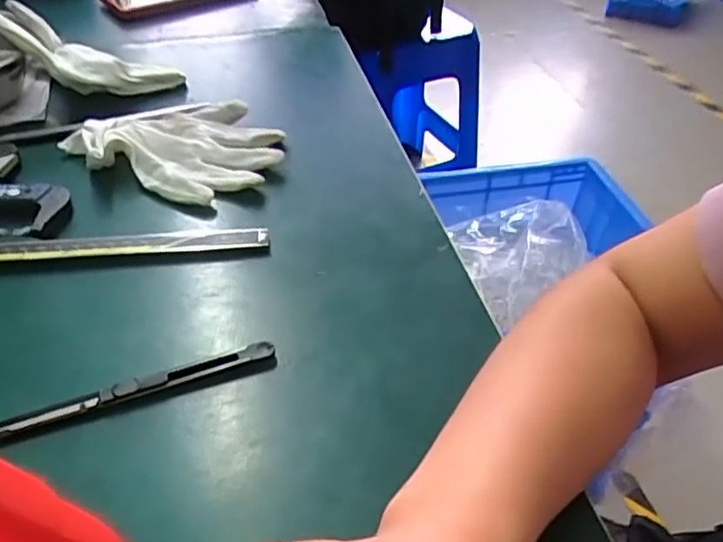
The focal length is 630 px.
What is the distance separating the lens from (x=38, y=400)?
1.016 feet

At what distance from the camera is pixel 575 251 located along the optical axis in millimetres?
800

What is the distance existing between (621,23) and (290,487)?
2.245 metres

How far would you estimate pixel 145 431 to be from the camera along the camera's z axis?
11.68 inches

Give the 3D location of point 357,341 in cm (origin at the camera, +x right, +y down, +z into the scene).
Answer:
(-0.2, 3.8, 34.6)

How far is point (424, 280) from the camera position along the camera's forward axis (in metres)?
0.380

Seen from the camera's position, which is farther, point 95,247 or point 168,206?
point 168,206

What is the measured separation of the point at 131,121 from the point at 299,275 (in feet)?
0.628

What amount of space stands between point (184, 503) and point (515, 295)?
555 millimetres

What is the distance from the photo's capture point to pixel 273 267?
0.383 m

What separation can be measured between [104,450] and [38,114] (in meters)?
0.313

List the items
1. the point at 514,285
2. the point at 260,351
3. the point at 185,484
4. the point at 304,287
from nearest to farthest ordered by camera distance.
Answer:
the point at 185,484
the point at 260,351
the point at 304,287
the point at 514,285

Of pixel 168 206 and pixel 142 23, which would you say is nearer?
pixel 168 206

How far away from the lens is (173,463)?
288 millimetres

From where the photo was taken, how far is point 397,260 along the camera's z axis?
15.55 inches

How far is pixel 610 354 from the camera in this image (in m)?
0.269

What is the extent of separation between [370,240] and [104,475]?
0.205 m

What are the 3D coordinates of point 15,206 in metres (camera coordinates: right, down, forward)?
(-0.219, -0.041, 0.400)

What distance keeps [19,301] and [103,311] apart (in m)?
0.047

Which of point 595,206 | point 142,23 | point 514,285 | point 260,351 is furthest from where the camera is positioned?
point 595,206

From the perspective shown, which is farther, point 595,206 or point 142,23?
point 595,206

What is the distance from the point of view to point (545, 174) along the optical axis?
868 mm

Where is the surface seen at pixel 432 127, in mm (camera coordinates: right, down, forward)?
(176, -354, 1568)
